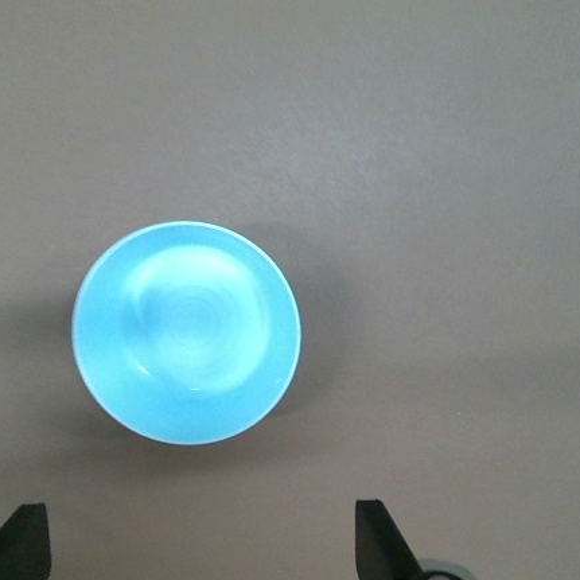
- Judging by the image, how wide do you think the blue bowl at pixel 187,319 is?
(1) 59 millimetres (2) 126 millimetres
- (2)
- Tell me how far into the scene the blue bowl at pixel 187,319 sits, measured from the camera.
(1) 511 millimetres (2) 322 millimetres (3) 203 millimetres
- (2)
